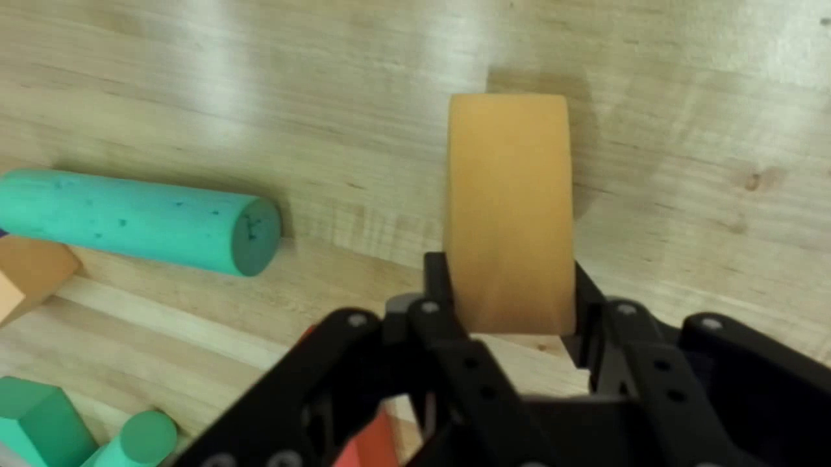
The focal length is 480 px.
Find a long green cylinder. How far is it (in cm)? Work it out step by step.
Position in the image: (130, 220)
Edges: (133, 257), (144, 181)
Apparent span = √((144 - 133)² + (257 - 181)²) = 77 px
Real span ≈ 3.7 cm
Distance from the camera = focal length · real span / apparent span = 480 · 3.7 / 77 = 23.1 cm
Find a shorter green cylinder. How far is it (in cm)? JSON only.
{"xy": [148, 438], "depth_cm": 33.4}
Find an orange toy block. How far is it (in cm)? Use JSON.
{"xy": [509, 188], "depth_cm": 14.8}
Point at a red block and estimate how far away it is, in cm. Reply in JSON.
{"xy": [370, 447], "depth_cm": 25.5}
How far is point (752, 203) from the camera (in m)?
0.16
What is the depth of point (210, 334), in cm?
29.6
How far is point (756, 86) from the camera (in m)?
0.15
